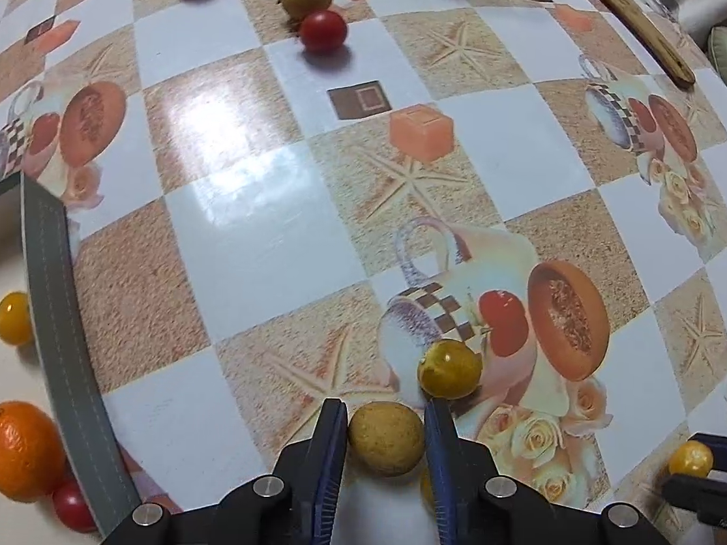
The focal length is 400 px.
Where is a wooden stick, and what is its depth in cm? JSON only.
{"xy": [617, 4], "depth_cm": 21.3}
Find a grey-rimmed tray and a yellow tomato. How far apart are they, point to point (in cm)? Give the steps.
Grey-rimmed tray: pixel (55, 351), depth ≈ 10.3 cm
Yellow tomato: pixel (448, 368), depth ≈ 13.3 cm
Offset across the image ≈ 13.5 cm
Depth offset = 13.3 - 10.3 = 3.0 cm
Distance = sqrt(offset across the image^2 + depth offset^2) = sqrt(13.5^2 + 3.0^2) = 13.8 cm
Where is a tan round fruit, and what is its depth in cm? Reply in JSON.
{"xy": [385, 437], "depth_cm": 11.7}
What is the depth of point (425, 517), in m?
0.140
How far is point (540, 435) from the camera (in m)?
0.152
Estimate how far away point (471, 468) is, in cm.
8.7
